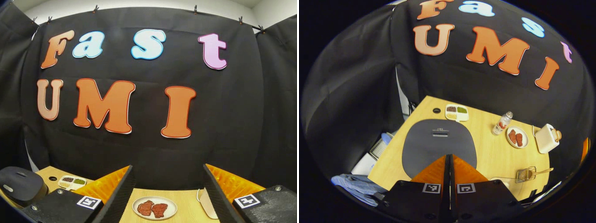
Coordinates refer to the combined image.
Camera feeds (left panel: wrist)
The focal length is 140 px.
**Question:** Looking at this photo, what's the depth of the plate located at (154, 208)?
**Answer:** 499 mm

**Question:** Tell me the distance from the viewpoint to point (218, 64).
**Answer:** 702 mm

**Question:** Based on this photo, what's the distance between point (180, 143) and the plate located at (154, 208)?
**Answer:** 415 mm

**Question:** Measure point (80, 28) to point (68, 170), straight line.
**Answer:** 1107 mm

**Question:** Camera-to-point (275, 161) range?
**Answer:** 512 mm

